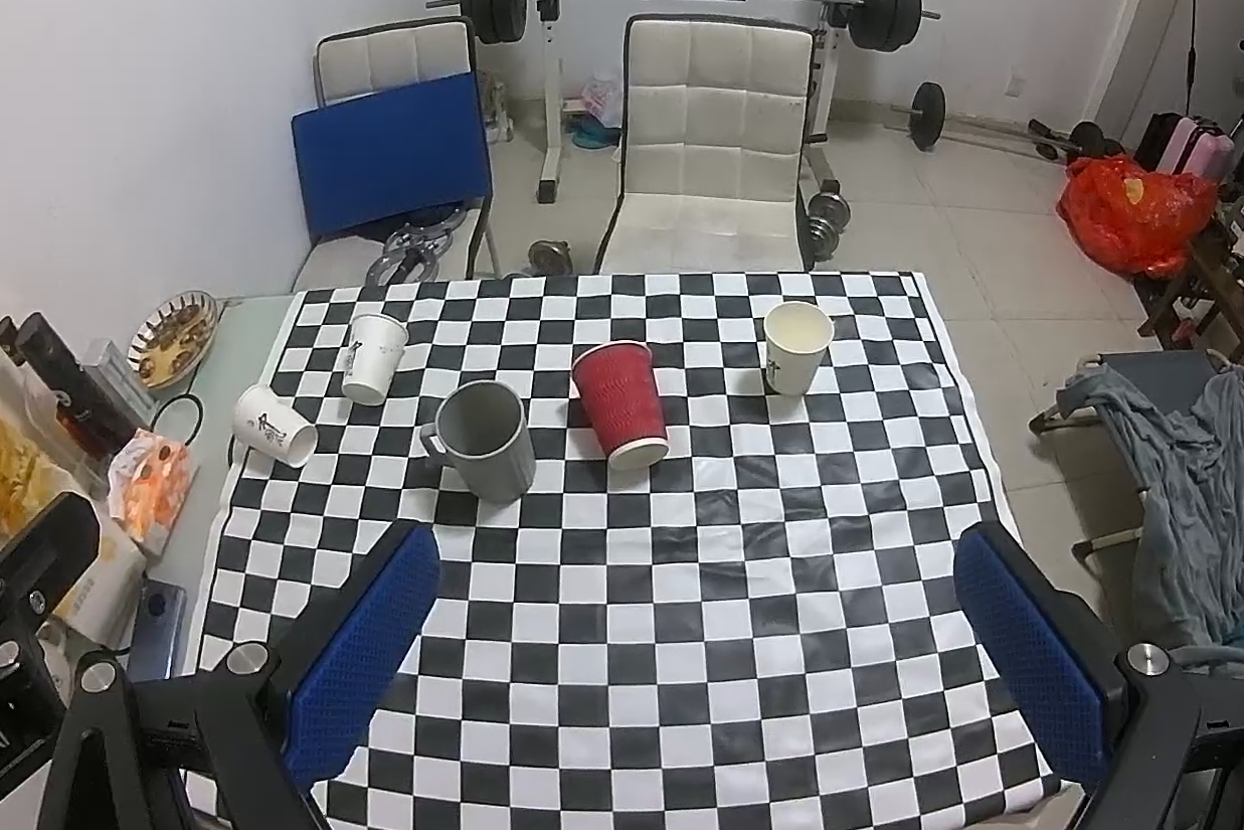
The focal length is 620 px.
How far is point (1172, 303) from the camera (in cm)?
178.6
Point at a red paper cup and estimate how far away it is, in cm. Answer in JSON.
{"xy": [612, 379], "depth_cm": 61.0}
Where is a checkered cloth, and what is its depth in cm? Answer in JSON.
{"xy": [708, 666], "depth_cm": 50.5}
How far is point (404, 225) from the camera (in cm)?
131.5
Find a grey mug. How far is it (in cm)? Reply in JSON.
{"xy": [479, 435], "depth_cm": 58.9}
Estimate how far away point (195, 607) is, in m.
0.466
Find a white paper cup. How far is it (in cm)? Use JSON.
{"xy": [797, 330], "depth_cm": 65.3}
